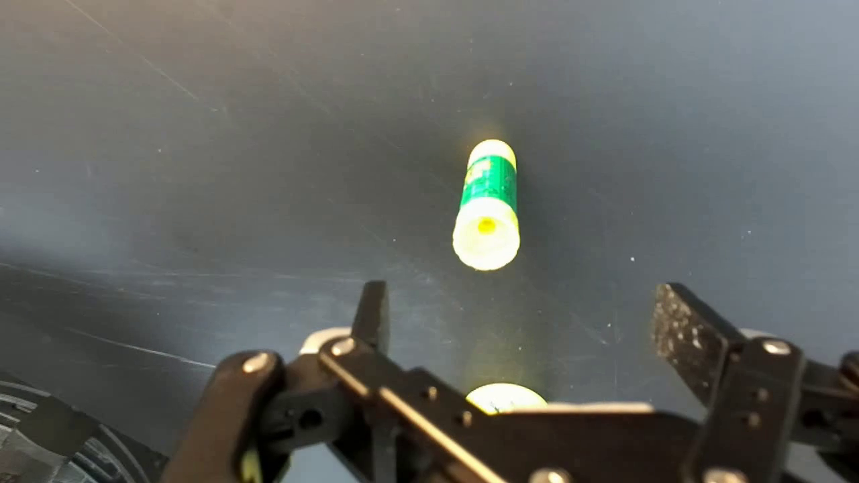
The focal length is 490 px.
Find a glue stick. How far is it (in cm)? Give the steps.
Location: (487, 222)
Edge pixels: (460, 204), (516, 204)
Apparent span = 516 - 460 = 56 px
Physical span ~ 2.7 cm
Distance from the camera = focal length * physical span / apparent span = 490 * 2.7 / 56 = 23.6 cm
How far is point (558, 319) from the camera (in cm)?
38.4
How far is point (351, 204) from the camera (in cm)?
35.9
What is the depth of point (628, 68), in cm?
29.1
